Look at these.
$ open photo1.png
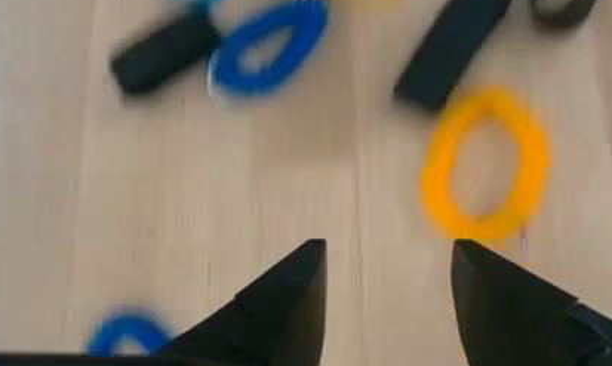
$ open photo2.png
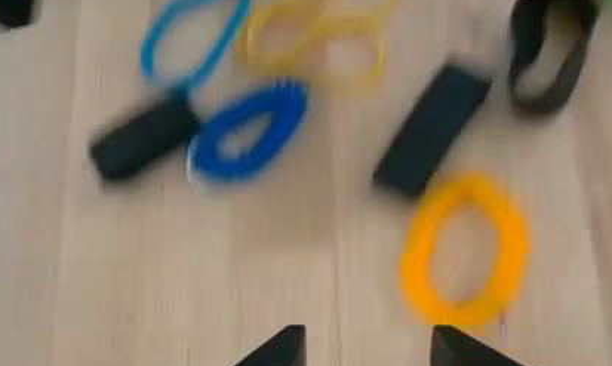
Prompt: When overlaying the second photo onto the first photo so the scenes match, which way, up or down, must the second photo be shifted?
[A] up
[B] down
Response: A

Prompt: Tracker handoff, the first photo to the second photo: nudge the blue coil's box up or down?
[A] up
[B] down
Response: B

